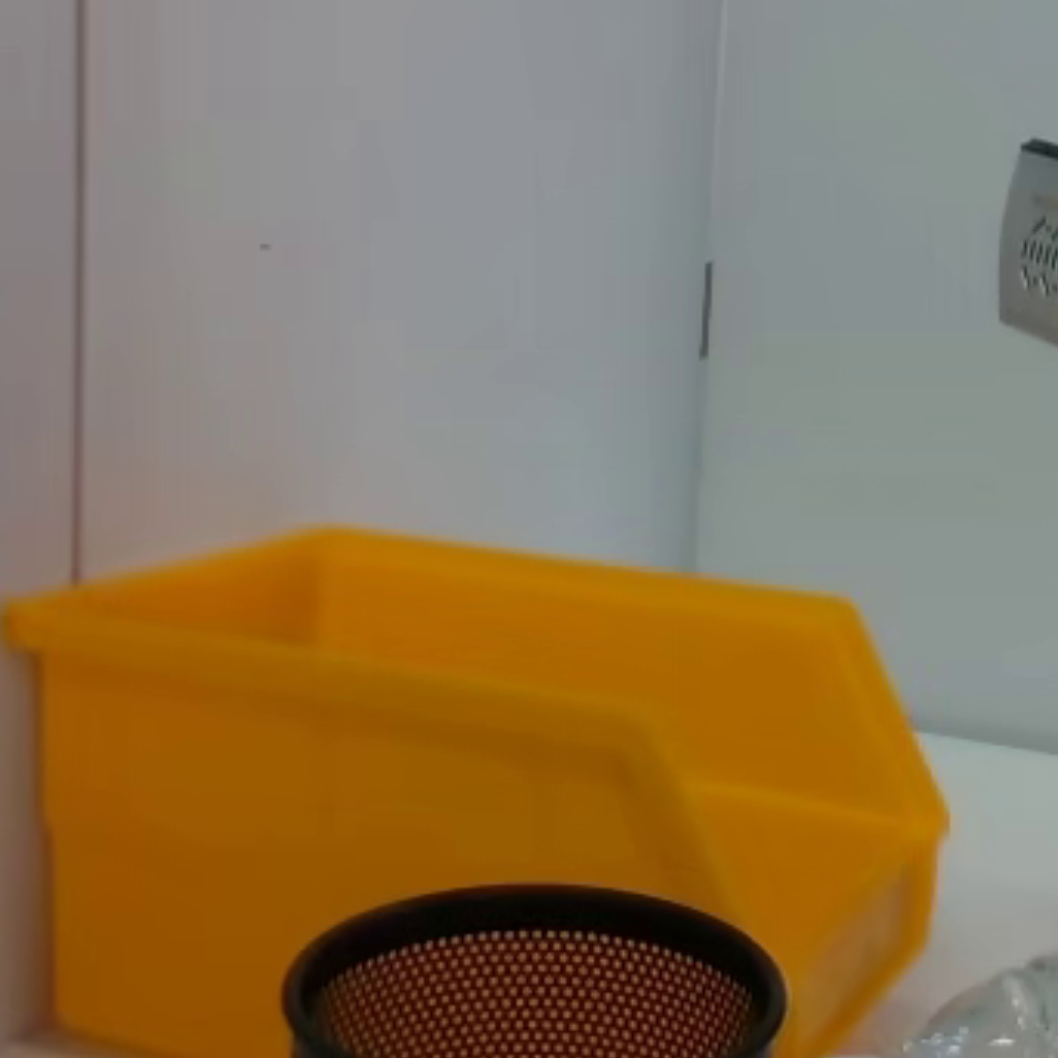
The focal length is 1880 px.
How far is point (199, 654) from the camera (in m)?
0.451
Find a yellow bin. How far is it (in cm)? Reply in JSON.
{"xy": [317, 728], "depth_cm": 44.4}
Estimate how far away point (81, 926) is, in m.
0.487
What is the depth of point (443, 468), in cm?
66.3
